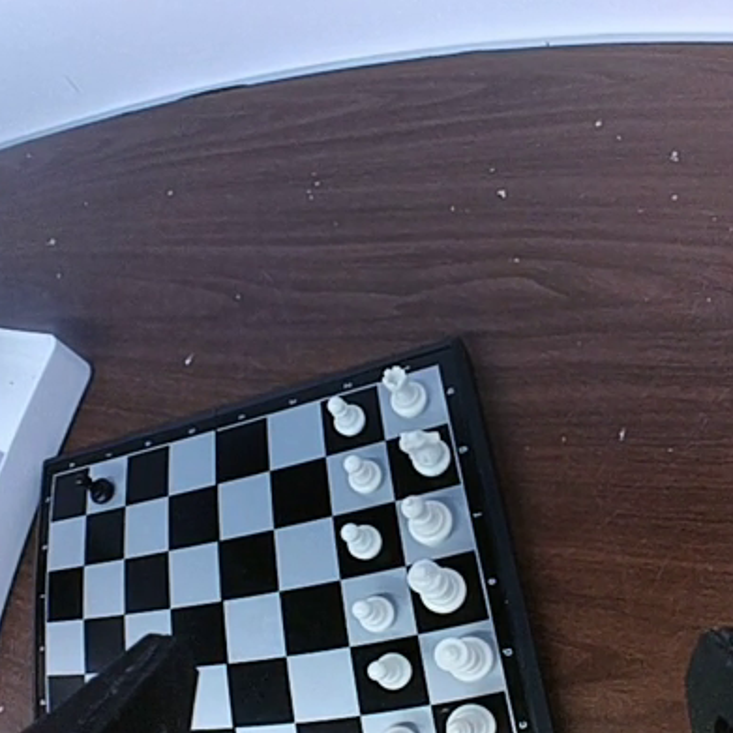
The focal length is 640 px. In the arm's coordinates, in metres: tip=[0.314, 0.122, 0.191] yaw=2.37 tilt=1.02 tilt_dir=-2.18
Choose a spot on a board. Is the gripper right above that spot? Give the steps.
Board: at (216, 550)
Going straight down, the gripper lands at: (549, 694)
Gap right in the image ~ -0.160 m
Gap up in the image ~ 0.070 m
Image right, in the arm's axes = (cos(yaw), sin(yaw)) = (cos(2.37), sin(2.37)) = (-0.717, 0.697)
Image up, in the arm's axes = (-sin(yaw), cos(yaw)) = (-0.697, -0.717)
Move = gap right * image right + gap up * image up = -0.160 * (-0.717, 0.697) + 0.070 * (-0.697, -0.717) = (0.066, -0.162) m
Goal = tip + move = (0.314, 0.122) + (0.066, -0.162) = (0.380, -0.040) m
Length of the move = sqrt(0.066**2 + (-0.162)**2) = 0.175 m
Lined up (within 0.02 m)? 0.175 >= 0.02, so no
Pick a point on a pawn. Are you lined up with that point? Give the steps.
Pawn: at (349, 417)
Going straight down, the gripper lands at: (549, 694)
Gap right in the image ~ -0.087 m
Gap up in the image ~ 0.134 m
Image right, in the arm's axes = (cos(yaw), sin(yaw)) = (cos(2.37), sin(2.37)) = (-0.717, 0.697)
Image up, in the arm's axes = (-sin(yaw), cos(yaw)) = (-0.697, -0.717)
Move = gap right * image right + gap up * image up = -0.087 * (-0.717, 0.697) + 0.134 * (-0.697, -0.717) = (-0.031, -0.157) m
Goal = tip + move = (0.314, 0.122) + (-0.031, -0.157) = (0.283, -0.035) m
Length of the move = sqrt((-0.031)**2 + (-0.157)**2) = 0.160 m
Lined up (within 0.02 m)? 0.160 >= 0.02, so no
